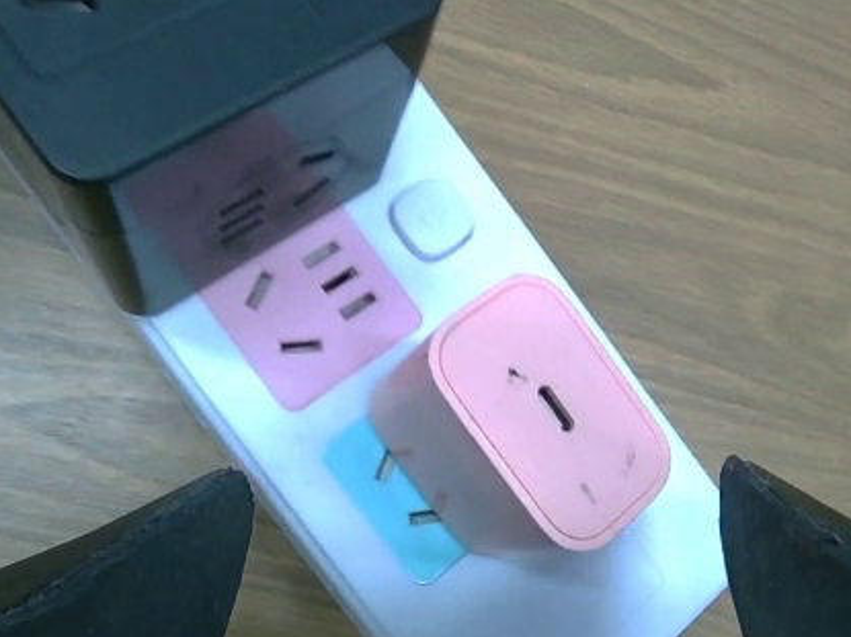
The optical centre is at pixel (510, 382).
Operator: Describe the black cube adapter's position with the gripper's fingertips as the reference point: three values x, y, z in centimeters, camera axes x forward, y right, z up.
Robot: (-4.8, -3.5, 6.0)
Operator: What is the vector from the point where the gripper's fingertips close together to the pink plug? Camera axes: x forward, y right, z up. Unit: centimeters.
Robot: (-2.5, 0.6, 1.4)
